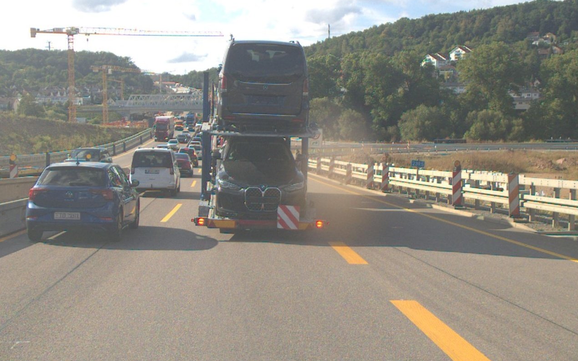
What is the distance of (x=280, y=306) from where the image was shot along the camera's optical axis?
26.0 ft

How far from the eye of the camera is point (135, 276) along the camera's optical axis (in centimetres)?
972

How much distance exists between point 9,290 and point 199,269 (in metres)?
2.81

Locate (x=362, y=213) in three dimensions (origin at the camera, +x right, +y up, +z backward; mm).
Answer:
(2127, -920, -21614)

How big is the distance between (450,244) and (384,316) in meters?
7.08

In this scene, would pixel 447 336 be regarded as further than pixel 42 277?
No

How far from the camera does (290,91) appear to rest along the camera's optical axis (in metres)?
14.5

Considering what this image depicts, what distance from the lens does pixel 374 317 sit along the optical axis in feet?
24.6

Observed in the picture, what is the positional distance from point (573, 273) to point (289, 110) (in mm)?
6061

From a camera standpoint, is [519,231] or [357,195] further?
[357,195]

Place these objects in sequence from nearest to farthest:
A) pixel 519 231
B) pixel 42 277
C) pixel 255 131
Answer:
pixel 42 277
pixel 255 131
pixel 519 231

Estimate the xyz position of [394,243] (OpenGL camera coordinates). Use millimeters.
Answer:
(2016, -1139, -14243)

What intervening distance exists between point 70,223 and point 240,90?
411cm

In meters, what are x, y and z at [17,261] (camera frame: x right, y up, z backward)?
(-4.05, -1.16, -10.84)

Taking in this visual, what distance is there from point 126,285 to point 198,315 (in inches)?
83.9

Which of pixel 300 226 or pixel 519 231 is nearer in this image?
pixel 300 226

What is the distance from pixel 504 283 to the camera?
9.66 m

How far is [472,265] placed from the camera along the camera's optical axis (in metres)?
11.4

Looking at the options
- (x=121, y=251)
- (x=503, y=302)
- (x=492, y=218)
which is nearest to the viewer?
(x=503, y=302)

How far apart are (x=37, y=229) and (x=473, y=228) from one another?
33.1 ft

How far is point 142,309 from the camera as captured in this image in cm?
769

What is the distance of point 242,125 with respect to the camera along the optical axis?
1607cm

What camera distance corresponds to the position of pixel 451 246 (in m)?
13.8
